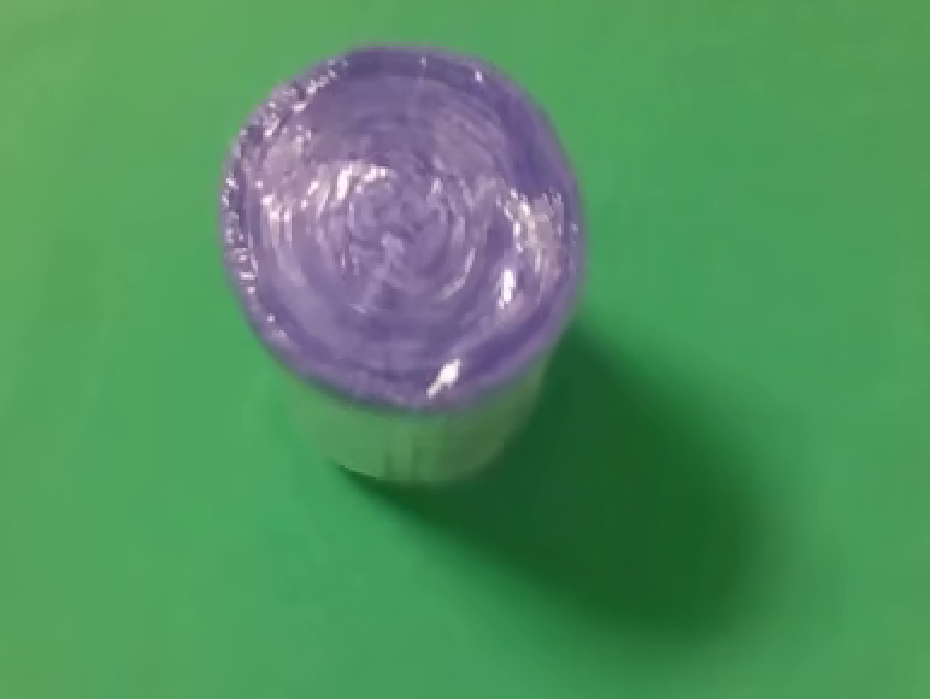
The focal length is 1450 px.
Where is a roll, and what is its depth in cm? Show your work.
Pixel: (403, 201)
Endpoints: (258, 337), (575, 179)
Size in pixels = √((575 − 258)² + (337 − 179)²) = 354 px
Actual size ≈ 6.1 cm
Distance from the camera = focal length × actual size ÷ size in pixels = 1450 × 6.1 ÷ 354 = 25.0 cm
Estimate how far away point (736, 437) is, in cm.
35.9
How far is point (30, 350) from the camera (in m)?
0.362
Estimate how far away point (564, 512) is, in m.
0.356
